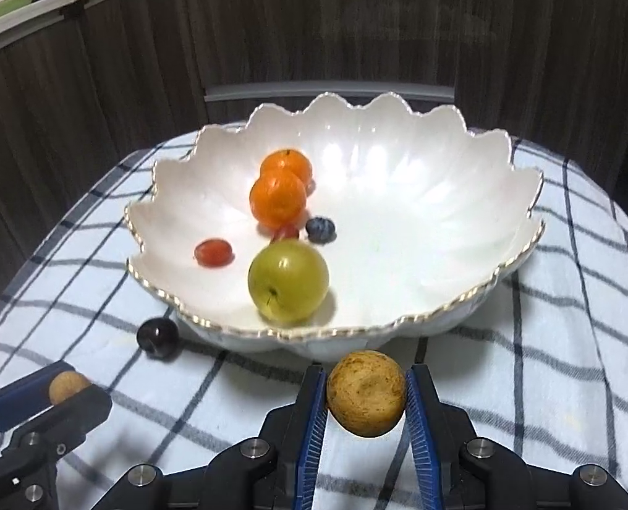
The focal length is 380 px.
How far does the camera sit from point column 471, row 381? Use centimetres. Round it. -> The depth is 19 centimetres.
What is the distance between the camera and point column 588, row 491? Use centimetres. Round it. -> Depth: 5 centimetres.
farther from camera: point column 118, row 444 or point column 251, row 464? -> Probably point column 118, row 444.
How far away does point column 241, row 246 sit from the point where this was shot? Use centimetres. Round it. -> Around 29 centimetres.
